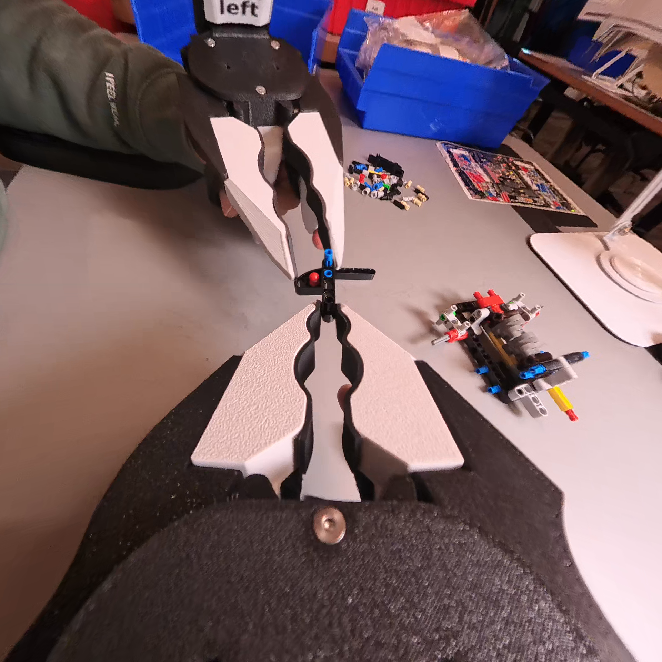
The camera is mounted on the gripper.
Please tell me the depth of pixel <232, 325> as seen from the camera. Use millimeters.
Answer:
203 mm
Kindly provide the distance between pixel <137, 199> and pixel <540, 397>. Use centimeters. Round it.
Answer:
39 cm
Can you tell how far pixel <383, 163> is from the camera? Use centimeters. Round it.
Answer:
38 cm
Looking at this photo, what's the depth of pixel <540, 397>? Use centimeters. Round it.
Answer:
22 cm
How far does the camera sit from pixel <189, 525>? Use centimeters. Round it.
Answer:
5 cm
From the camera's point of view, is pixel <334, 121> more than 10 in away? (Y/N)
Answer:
N
